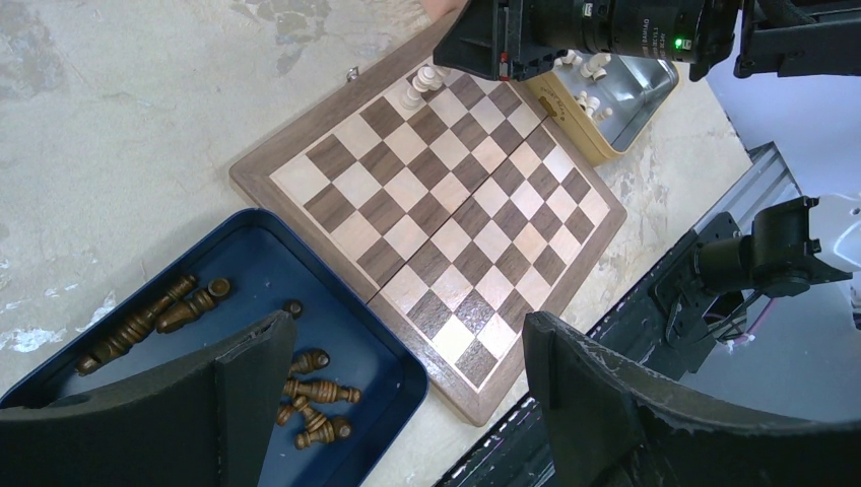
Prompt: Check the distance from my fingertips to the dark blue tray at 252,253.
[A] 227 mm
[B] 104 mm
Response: A

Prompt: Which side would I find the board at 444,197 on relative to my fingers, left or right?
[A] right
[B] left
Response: A

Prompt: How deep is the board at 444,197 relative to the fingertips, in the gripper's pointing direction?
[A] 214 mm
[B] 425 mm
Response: A

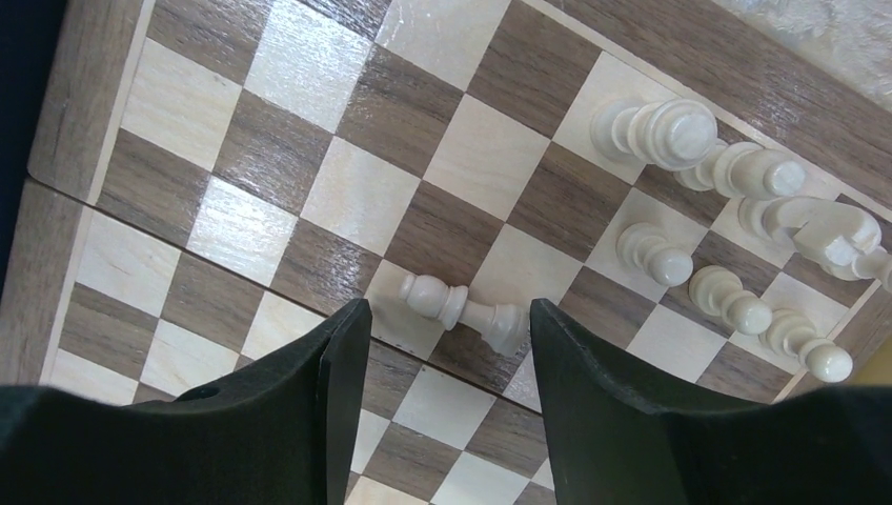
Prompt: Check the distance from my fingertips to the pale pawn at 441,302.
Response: 6 mm.

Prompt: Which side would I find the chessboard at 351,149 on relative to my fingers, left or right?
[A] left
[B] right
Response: A

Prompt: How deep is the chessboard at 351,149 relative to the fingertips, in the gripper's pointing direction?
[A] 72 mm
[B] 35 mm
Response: B

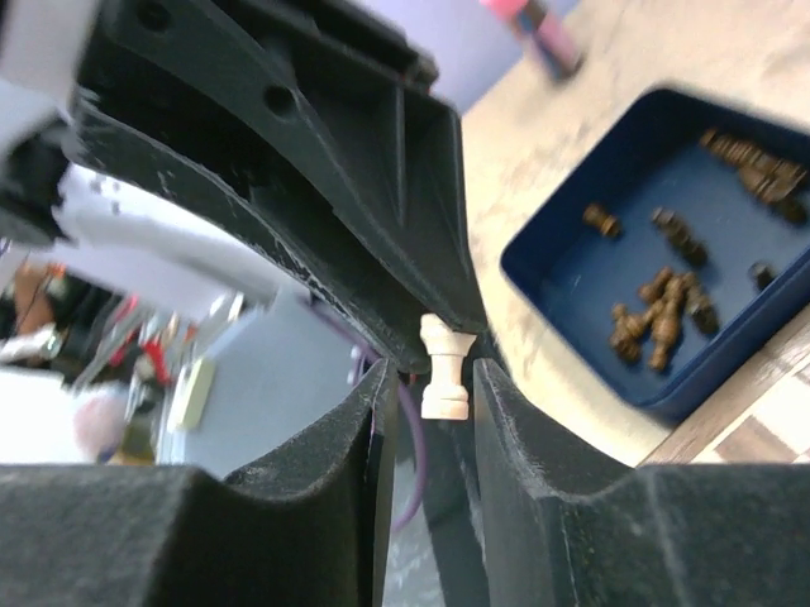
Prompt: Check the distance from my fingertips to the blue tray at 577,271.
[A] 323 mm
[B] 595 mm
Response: A

